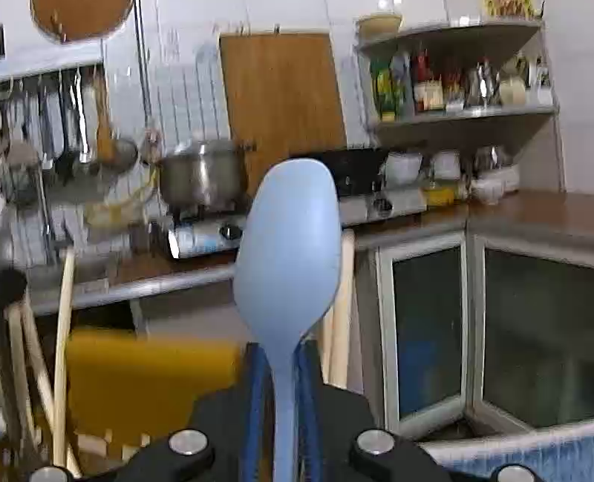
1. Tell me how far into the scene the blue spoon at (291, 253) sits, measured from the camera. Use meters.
Around 0.134 meters
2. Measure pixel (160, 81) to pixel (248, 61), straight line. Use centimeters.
Around 31.5 centimeters
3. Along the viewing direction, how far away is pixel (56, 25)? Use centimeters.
Around 124.7 centimeters
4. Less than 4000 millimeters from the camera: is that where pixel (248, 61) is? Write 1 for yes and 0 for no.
1
